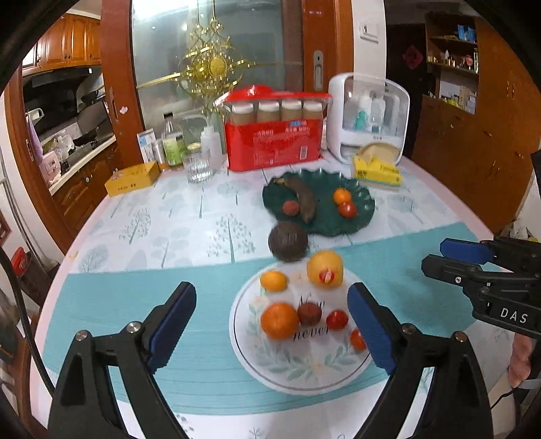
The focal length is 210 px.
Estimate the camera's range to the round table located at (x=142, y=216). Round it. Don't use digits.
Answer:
forty-four centimetres
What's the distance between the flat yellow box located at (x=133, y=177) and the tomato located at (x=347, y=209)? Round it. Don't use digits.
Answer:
sixty-one centimetres
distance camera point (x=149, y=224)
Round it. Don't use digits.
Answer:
forty-two centimetres
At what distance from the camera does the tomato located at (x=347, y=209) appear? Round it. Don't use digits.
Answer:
thirty-eight centimetres
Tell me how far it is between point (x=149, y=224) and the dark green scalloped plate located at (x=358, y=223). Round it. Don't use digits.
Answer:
forty-four centimetres
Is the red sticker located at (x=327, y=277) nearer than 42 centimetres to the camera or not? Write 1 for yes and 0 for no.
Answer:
1
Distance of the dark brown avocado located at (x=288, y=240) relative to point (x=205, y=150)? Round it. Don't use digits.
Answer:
forty-five centimetres
